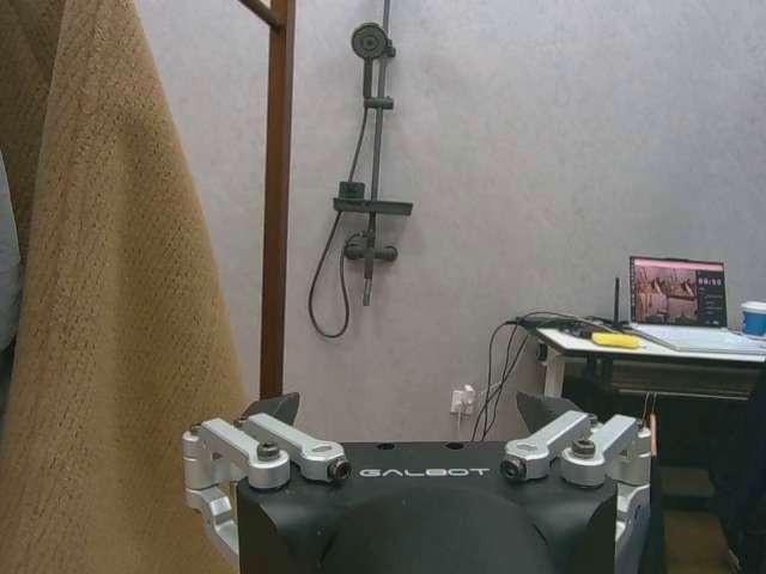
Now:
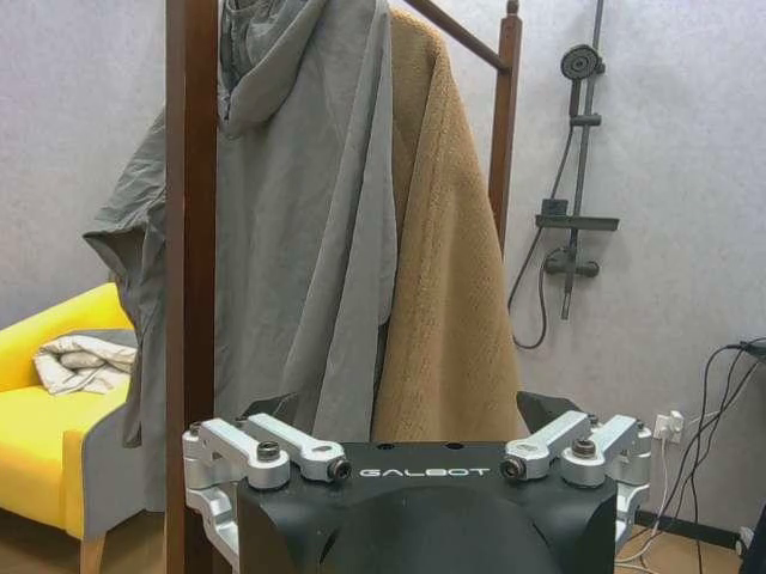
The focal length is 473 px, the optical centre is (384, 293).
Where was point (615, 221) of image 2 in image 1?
[410, 206]
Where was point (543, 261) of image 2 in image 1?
[344, 246]
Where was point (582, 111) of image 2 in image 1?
[375, 93]
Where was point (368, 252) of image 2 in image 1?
out of view
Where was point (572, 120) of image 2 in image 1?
[366, 101]
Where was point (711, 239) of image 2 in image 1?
[491, 224]
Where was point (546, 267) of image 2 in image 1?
[346, 252]
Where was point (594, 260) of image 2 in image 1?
[392, 244]
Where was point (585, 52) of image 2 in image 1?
[375, 31]
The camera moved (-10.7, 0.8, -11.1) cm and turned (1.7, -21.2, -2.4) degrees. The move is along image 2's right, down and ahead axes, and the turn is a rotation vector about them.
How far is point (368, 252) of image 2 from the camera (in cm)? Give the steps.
Same point in image 1: out of view, so can't triangulate
Estimated depth ≈ 39.2 cm
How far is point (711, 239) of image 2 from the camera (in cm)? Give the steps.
Same point in image 1: (491, 224)
Lens distortion: small
Corrected for the turn = (491, 224) rotated by (-1.7, 21.2, 2.4) degrees = (705, 237)
Disparity in x = 705 − 711 = -6 px, too small to triangulate
Estimated depth ≈ 162.1 cm
